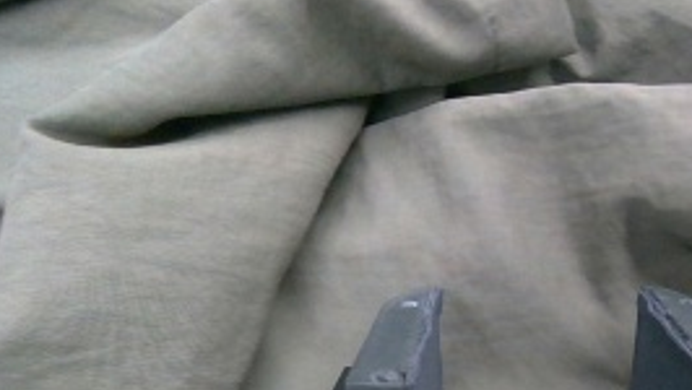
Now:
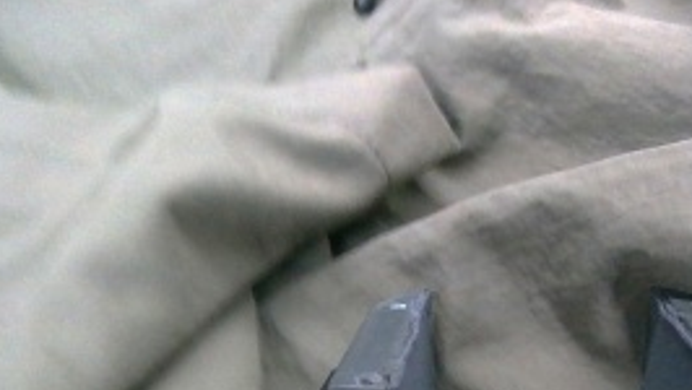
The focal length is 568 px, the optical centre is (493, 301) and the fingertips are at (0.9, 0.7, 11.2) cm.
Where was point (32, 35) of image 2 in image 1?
out of view
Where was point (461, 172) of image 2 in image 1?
out of view
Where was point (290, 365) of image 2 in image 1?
[531, 10]
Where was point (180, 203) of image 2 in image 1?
out of view
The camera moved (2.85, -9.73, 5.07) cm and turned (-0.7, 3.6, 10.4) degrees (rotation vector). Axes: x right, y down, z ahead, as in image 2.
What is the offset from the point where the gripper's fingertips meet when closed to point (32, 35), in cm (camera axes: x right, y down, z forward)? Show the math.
Match in image 1: out of view, so can't triangulate
Depth by eye ~ 18.5 cm
Right of the camera ~ -15.2 cm
Down from the camera ~ -8.8 cm
Offset = (right, down, depth) - fingertips = (-15.2, -8.8, 18.5) - (0.9, 0.7, 11.2) = (-16.1, -9.5, 7.3) cm
Between the fingers? no
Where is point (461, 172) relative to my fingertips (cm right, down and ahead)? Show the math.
Match in image 1: out of view, so can't triangulate
Depth by eye ~ 13.8 cm
Right of the camera = (x - centre x) * depth / focal length = (461 - 493) * 13.8 / 568 = -0.8 cm
Down from the camera = (y - centre y) * depth / focal length = (172 - 301) * 13.8 / 568 = -3.1 cm
Offset = (right, down, depth) - fingertips = (-0.8, -3.1, 13.8) - (0.9, 0.7, 11.2) = (-1.7, -3.8, 2.6) cm
Between the fingers? no
